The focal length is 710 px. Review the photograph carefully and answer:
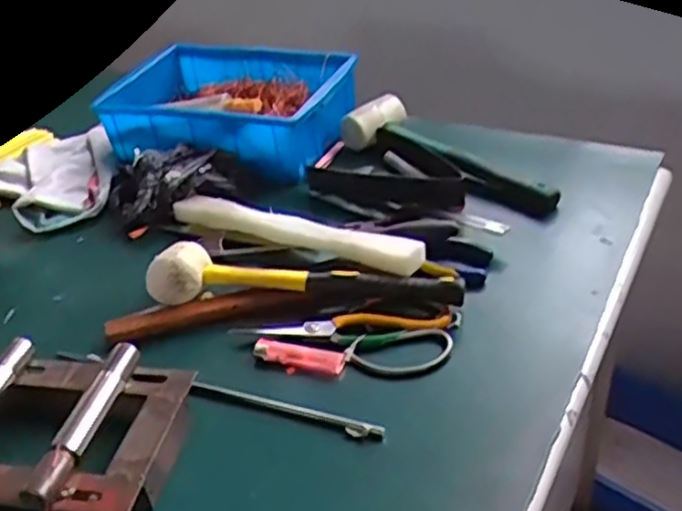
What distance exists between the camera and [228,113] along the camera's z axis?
828mm

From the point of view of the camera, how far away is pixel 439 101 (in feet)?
4.474

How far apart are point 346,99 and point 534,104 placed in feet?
1.102

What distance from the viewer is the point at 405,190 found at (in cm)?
77.7

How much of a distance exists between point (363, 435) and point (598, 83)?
561 mm

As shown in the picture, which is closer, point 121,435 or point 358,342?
point 121,435

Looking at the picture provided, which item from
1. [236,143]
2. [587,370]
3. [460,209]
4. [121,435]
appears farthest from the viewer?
[236,143]

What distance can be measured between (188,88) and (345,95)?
263 mm

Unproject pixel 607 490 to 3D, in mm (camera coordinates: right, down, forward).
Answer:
(448, 395, 1192)

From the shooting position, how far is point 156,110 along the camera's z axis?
87.5 cm

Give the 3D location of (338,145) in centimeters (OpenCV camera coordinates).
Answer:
(-0.4, -14.5, 93.1)

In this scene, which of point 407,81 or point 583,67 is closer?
point 583,67

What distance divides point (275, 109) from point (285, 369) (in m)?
0.410

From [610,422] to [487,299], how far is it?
0.928m

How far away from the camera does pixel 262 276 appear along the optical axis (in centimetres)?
64.9

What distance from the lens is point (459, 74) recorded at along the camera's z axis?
126.4 cm

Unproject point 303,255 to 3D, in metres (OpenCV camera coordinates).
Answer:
(-0.038, 0.000, 0.729)

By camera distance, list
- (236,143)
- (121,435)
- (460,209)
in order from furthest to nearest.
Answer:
1. (236,143)
2. (460,209)
3. (121,435)

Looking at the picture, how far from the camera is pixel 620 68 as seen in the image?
0.781 metres

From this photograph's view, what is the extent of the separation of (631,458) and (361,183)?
976 mm

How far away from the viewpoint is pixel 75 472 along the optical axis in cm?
48.7

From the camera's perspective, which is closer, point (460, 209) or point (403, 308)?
point (403, 308)

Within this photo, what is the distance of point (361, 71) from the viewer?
1527mm
